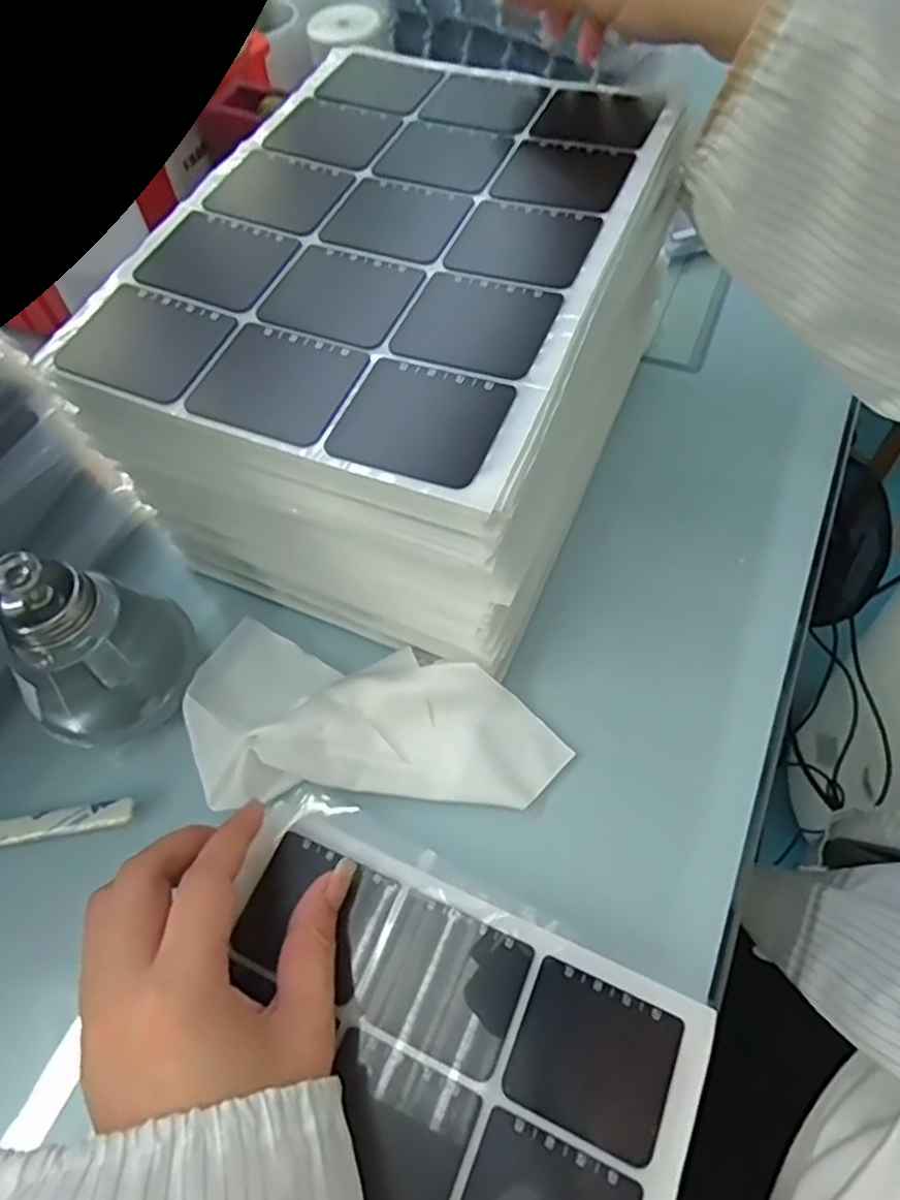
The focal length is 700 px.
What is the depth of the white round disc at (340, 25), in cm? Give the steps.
Edge pixels: (306, 27), (382, 20)
Real size ≈ 6.4 cm
Size in the image = √((382 − 306)² + (27 − 20)²) = 76 px
Depth = focal length × real size ÷ size in the image = 700 × 6.4 ÷ 76 = 58.9 cm
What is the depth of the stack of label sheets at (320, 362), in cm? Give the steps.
Edge pixels: (463, 67), (244, 590)
Real size ≈ 29.7 cm
Size in the image = √((463 − 244)² + (590 − 67)²) = 567 px
Depth = focal length × real size ÷ size in the image = 700 × 29.7 ÷ 567 = 36.7 cm
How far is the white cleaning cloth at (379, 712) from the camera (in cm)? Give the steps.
Edge pixels: (192, 754), (574, 751)
Real size ≈ 17.9 cm
Size in the image = √((574 − 192)² + (754 − 751)²) = 382 px
Depth = focal length × real size ÷ size in the image = 700 × 17.9 ÷ 382 = 32.8 cm
